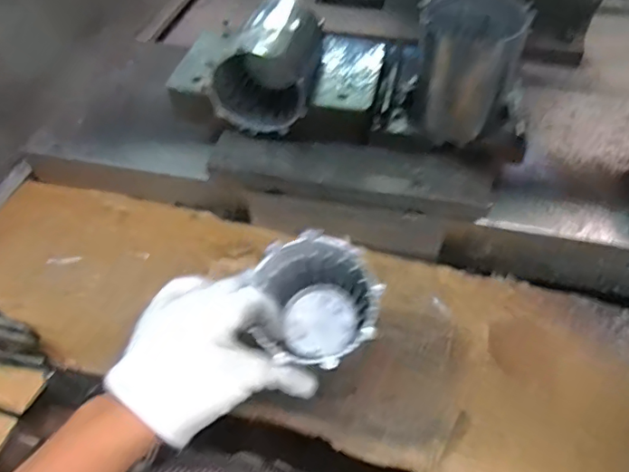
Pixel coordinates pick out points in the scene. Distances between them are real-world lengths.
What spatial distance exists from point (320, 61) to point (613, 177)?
1.137 ft

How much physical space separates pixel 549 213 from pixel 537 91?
0.724ft

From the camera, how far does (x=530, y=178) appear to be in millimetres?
570

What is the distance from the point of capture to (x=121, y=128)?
2.109 ft

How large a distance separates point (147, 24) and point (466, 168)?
72.0 cm

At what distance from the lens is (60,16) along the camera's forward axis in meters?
0.740

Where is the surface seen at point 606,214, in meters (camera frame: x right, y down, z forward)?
(0.305, -0.023, 0.532)

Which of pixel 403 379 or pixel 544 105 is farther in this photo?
pixel 544 105

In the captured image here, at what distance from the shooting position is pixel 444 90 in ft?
1.576

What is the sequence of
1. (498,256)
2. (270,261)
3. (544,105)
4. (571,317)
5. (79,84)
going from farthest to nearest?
(79,84)
(544,105)
(498,256)
(571,317)
(270,261)

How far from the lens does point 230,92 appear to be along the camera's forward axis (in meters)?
0.540

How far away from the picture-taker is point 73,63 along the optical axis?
2.600 feet

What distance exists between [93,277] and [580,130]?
0.589 metres

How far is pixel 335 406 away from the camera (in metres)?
0.466

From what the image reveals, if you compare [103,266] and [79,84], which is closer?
[103,266]

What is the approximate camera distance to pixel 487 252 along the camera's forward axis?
55.8 centimetres

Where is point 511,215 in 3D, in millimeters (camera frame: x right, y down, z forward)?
(209, -22, 543)

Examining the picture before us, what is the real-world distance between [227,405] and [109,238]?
0.319 m

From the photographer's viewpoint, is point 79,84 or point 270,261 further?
point 79,84

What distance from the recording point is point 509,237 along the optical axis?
54.1cm

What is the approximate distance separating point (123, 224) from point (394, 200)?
317 mm

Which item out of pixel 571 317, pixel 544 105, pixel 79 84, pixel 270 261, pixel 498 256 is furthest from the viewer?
pixel 79 84

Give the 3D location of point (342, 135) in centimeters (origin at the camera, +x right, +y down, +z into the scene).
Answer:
(3.0, -10.6, 54.0)
